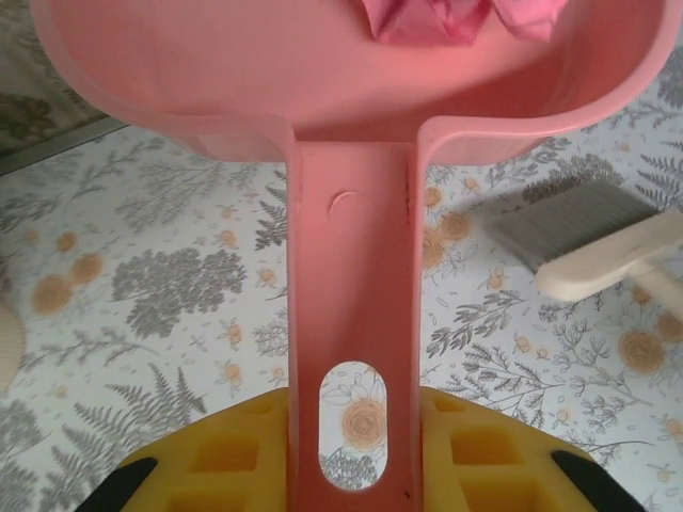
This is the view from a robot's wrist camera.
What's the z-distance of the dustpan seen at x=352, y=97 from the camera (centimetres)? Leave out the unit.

11.3

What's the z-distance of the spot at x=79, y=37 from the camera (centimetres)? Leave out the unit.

8.6

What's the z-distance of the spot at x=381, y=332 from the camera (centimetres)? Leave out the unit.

7.8

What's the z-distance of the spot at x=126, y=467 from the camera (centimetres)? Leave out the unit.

6.2

